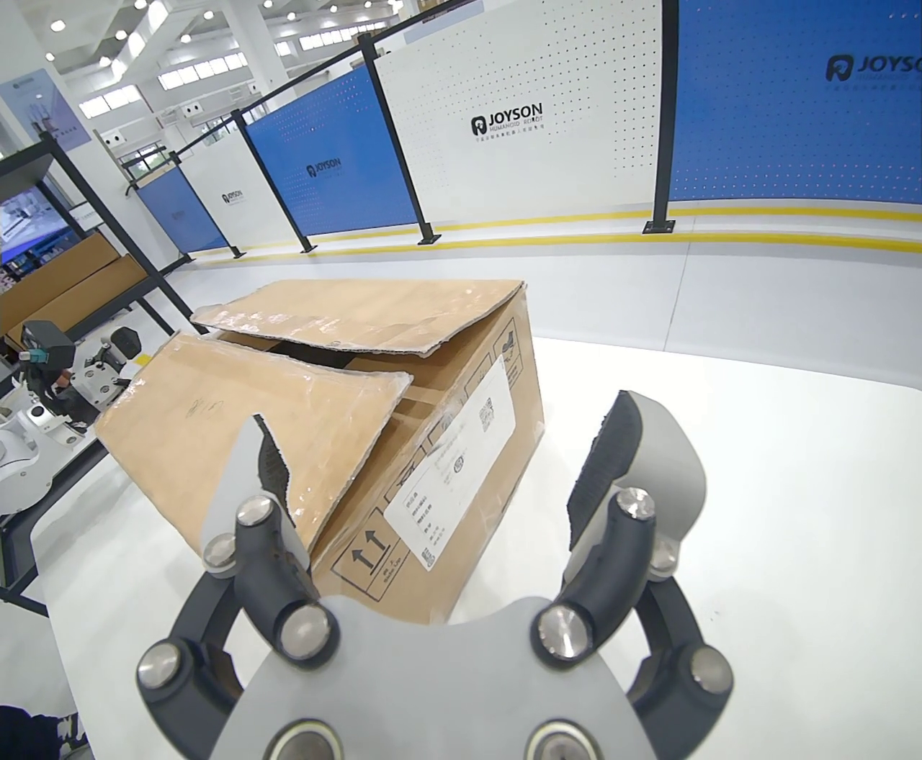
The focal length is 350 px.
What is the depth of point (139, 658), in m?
0.299
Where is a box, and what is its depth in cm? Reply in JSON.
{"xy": [398, 396], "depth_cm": 16.3}
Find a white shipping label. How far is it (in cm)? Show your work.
Pixel: (436, 494)
Opposite edges: (405, 543), (506, 379)
Size in the image = sqrt((506 - 405)^2 + (543 - 379)^2) = 193 px
True size ≈ 11.9 cm
Depth = focal length * true size / size in the image = 350 * 11.9 / 193 = 21.6 cm
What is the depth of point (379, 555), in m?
0.172
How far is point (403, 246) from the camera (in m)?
2.509
